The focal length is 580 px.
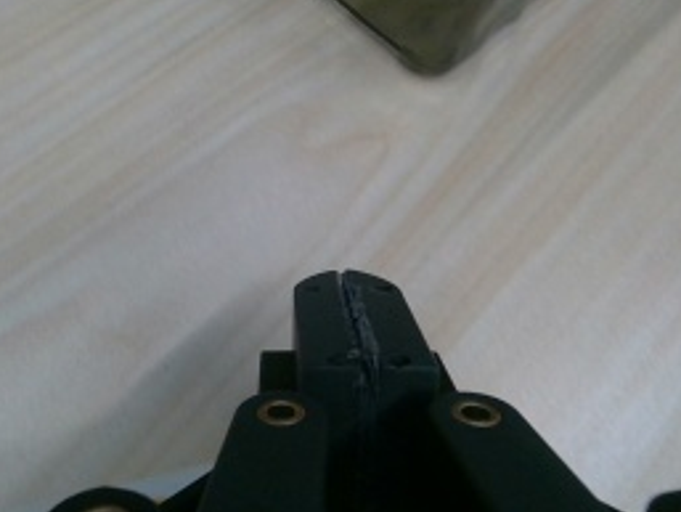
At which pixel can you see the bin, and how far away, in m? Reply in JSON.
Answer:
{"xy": [433, 9], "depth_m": 0.150}

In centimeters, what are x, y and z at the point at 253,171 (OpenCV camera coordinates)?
(-2.2, -2.1, 14.5)

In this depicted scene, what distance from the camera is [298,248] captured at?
13.9 cm

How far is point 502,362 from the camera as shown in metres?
0.137

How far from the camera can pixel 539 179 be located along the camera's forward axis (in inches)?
6.32

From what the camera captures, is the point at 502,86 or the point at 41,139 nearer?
the point at 41,139

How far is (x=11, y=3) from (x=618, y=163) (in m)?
0.172

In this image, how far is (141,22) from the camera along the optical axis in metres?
0.157

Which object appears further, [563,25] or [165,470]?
[563,25]

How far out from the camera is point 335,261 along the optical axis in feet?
0.458

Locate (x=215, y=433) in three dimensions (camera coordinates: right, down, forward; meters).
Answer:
(-0.026, 0.038, 0.118)

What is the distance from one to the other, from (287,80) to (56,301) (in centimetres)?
8.3

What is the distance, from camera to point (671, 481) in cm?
13.4

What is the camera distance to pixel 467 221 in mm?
151

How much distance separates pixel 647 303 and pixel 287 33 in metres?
0.120

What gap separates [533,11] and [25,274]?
0.164 m

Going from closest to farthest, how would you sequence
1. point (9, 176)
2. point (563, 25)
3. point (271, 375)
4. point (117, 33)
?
point (271, 375) < point (9, 176) < point (117, 33) < point (563, 25)

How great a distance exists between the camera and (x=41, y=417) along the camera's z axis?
0.369ft
